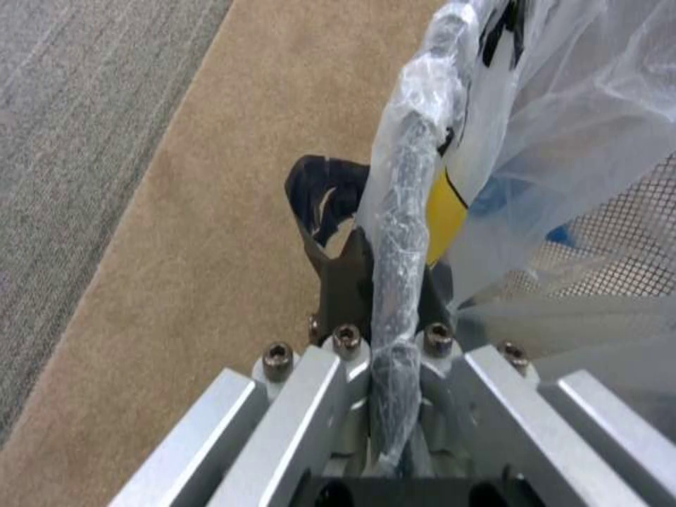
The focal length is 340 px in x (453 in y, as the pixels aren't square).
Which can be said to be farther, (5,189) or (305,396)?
(5,189)

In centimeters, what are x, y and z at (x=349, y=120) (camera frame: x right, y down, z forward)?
(1.8, -17.3, 57.6)

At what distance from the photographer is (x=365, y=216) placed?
128mm

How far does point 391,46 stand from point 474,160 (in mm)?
575

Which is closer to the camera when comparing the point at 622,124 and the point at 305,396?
the point at 305,396

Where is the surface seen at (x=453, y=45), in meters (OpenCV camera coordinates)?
(0.037, -0.052, 0.112)

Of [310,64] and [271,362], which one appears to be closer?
[271,362]

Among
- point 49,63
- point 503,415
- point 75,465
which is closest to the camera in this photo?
point 503,415

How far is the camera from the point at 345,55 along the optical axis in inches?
24.81

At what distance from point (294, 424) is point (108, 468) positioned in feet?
1.338

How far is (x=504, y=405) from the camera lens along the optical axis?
0.074 metres

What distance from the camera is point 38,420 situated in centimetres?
37.6

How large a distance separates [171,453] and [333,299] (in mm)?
59

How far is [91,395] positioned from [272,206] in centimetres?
28.0

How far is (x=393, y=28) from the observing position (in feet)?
2.201

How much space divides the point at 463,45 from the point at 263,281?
0.383 metres

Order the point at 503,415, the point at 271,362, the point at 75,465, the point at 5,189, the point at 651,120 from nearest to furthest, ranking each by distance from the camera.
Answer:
1. the point at 503,415
2. the point at 271,362
3. the point at 651,120
4. the point at 75,465
5. the point at 5,189

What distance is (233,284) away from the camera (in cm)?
45.4

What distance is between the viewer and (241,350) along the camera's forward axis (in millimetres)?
426

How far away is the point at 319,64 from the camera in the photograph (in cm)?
61.4

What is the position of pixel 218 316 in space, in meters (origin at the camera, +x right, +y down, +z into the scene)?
(-0.154, 0.057, 0.437)

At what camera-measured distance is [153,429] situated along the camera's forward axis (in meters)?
0.385

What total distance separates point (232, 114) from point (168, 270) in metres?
0.219
